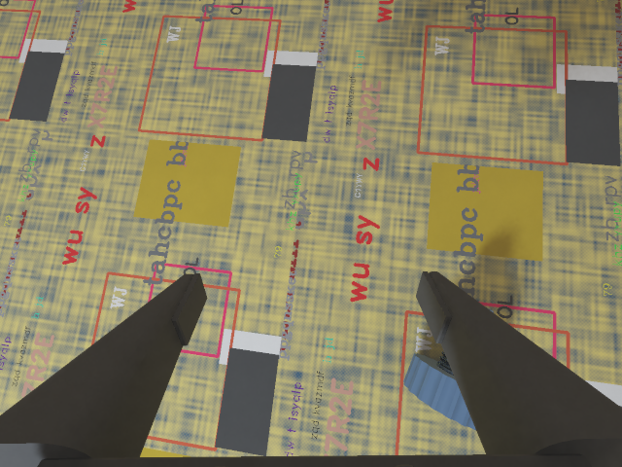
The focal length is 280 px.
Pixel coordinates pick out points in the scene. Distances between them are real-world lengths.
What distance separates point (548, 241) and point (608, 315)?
0.204ft

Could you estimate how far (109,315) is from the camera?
22.3 cm

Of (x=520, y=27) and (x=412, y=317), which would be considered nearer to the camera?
(x=412, y=317)

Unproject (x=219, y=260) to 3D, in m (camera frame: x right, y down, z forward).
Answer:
(-0.073, 0.021, 0.223)

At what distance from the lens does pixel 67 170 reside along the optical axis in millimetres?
244

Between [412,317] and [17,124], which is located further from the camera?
[17,124]

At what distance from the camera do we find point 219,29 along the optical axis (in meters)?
0.254

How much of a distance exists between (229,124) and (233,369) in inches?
7.79

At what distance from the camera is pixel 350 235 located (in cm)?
21.8

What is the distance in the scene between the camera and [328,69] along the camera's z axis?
0.240m

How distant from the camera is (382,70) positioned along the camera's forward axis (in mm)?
236

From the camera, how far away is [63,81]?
0.258 meters

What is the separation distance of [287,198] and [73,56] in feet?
0.812

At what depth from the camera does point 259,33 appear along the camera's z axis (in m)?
0.250

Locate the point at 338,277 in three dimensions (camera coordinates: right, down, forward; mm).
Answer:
(21, 34, 214)

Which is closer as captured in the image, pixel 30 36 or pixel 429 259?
pixel 429 259

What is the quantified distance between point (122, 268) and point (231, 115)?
0.156m
